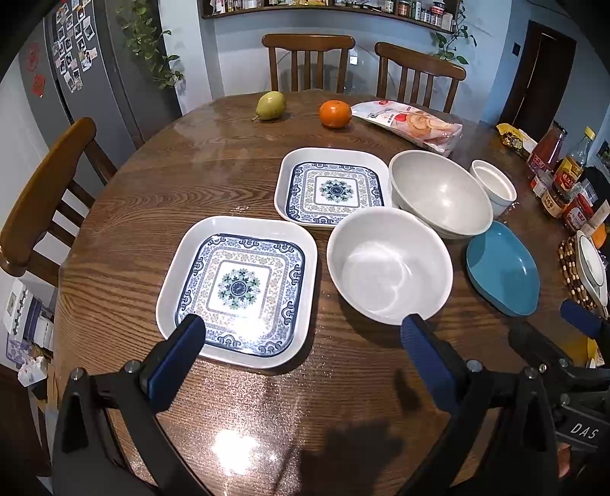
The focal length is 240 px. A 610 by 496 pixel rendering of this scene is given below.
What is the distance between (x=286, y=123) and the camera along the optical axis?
412mm

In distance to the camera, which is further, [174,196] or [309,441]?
[174,196]

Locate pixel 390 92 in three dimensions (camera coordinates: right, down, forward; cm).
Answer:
(51.5, -96.3, 113.4)

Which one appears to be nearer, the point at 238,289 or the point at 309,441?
the point at 309,441

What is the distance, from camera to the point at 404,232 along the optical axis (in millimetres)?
225

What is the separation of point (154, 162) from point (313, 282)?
0.382 m

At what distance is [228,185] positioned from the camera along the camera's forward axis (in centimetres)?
30.9

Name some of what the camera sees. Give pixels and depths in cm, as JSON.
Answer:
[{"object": "pear", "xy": [270, 104], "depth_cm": 38.4}, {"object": "blue plate", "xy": [503, 269], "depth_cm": 23.3}, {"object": "small white cup-like bowl", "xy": [493, 185], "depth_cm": 27.1}, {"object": "large grey bowl", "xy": [440, 192], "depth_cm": 28.1}, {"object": "snack bag", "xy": [410, 124], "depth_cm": 35.2}]

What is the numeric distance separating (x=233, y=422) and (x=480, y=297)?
0.962 ft

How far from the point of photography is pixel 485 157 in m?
0.397

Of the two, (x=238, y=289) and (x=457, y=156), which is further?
(x=457, y=156)

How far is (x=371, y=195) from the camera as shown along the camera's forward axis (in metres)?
0.297

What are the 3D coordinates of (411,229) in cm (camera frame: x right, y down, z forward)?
(10.6, -2.1, 21.9)

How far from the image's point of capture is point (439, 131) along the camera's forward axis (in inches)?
12.64

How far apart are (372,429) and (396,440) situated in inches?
1.07

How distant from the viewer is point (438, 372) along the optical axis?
69 mm

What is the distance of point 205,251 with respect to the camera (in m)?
0.247

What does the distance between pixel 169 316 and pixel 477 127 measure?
84.0 cm
